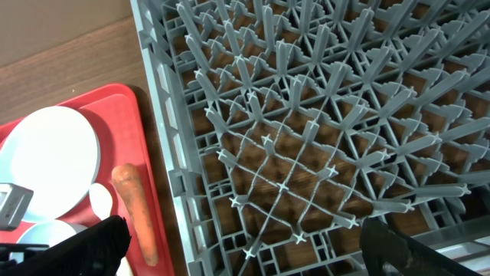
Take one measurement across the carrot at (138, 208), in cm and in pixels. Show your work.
True size ≈ 13.5 cm
Edge pixels: (120, 165), (158, 256)
Size in pixels = √((158 − 120)² + (256 − 165)²) = 99 px
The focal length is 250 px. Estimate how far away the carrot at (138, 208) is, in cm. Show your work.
Depth = focal length × true size / size in pixels = 250 × 13.5 / 99 = 34.1 cm
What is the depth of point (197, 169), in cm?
33.0
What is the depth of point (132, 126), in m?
0.398
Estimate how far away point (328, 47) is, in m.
0.361
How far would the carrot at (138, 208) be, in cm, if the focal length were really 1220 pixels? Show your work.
Depth = focal length × true size / size in pixels = 1220 × 13.5 / 99 = 166.4 cm
